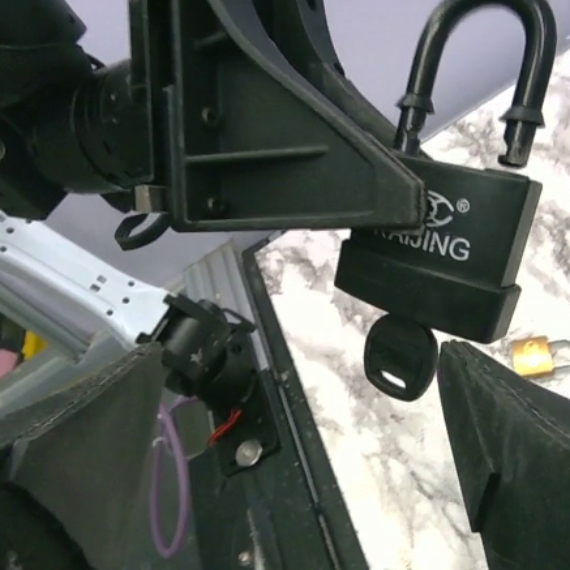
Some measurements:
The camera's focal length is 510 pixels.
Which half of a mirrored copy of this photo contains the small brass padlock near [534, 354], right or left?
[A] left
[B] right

A

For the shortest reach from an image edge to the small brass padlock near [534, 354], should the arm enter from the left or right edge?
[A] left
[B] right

B

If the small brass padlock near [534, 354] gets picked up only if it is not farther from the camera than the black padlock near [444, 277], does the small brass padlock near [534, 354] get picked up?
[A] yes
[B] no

B

